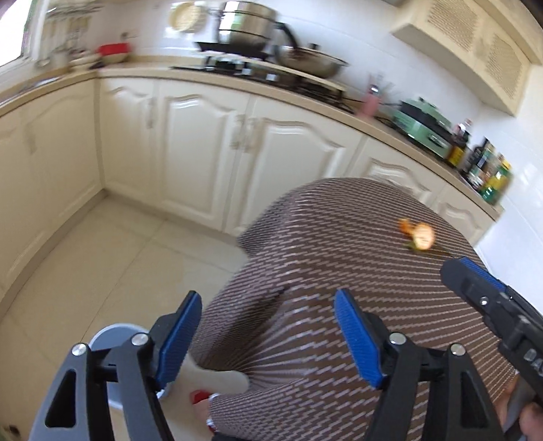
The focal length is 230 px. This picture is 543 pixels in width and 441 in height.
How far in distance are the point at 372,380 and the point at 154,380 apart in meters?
0.075

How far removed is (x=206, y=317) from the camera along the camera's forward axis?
0.377m

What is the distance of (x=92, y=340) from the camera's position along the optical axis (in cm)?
40.7

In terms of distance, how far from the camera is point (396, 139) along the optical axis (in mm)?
672

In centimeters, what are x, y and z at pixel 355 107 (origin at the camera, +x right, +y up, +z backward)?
(44.6, 60.9, -104.8)

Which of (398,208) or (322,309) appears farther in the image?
(398,208)

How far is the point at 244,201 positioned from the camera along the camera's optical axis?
97.7 cm

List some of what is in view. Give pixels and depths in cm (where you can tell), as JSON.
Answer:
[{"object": "orange peel scrap", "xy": [420, 236], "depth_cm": 32.6}, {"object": "red-and-white slipper", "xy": [206, 395]}, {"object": "pale blue trash bin", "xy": [115, 336], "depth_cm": 47.8}, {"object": "brown patterned cloth", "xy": [339, 253], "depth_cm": 26.1}]

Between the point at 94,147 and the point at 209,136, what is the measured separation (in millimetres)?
717

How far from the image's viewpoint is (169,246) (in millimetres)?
1051

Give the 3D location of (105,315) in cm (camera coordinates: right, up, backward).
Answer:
(-67.3, -37.2, -68.1)

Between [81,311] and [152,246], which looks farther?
[152,246]

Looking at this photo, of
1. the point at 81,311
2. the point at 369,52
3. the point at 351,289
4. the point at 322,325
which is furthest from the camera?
the point at 369,52

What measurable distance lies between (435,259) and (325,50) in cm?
117.1

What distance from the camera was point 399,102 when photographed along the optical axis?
3.321ft

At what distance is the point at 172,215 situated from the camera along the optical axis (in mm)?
1150

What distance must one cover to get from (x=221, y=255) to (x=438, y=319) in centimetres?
100.7

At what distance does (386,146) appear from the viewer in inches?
27.54
